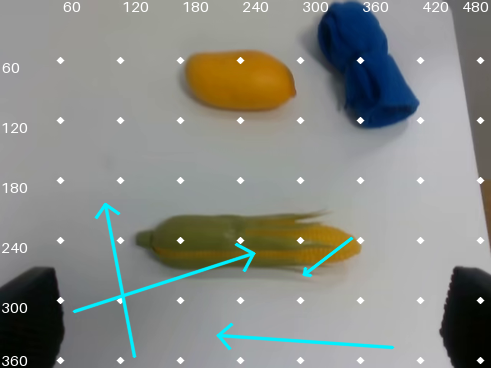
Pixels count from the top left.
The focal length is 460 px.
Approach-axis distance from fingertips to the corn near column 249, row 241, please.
About 259mm.
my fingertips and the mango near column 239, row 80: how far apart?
About 381mm.
